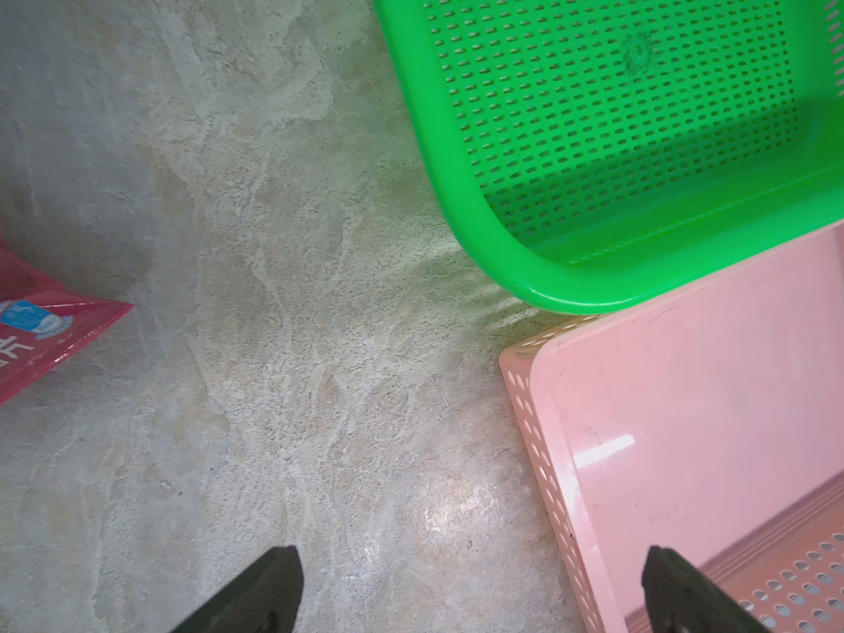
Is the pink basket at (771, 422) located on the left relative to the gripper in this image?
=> No
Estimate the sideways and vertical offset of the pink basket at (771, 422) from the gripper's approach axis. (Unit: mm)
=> 238 millimeters right; 98 millimeters down
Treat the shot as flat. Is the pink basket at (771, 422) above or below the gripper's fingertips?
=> Above
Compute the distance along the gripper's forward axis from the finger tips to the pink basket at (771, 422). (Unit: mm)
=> 178 millimeters
